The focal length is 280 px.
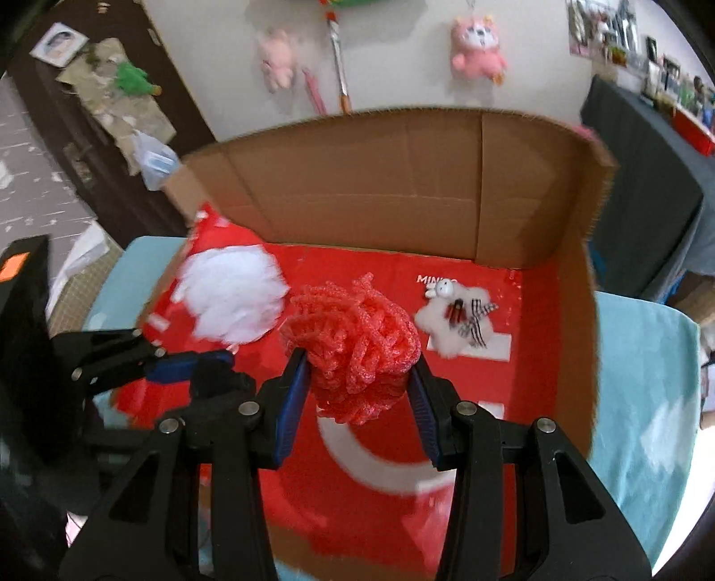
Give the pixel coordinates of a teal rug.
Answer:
(639, 385)

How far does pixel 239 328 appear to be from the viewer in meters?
0.22

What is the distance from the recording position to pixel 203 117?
1191mm

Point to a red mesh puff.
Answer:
(352, 343)

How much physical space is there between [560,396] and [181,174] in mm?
379

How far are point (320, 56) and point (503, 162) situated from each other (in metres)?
1.06

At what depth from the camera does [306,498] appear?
15.4 centimetres

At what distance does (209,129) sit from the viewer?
49.73 inches

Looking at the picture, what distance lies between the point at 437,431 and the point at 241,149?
23.9 centimetres

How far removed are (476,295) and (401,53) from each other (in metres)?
0.97

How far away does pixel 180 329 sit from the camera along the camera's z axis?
0.814 feet

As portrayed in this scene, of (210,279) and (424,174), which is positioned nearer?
(424,174)

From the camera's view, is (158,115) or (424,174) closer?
(424,174)

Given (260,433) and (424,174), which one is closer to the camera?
(260,433)

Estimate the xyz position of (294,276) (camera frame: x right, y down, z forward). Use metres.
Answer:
(-0.062, -0.008, 0.276)

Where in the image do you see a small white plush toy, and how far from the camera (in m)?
(456, 317), 0.195 m

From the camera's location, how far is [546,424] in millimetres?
61

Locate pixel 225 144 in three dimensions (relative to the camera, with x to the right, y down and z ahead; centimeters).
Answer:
(-11.3, -12.3, 19.9)

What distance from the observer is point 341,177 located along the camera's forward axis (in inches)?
7.89

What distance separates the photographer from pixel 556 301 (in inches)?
6.41
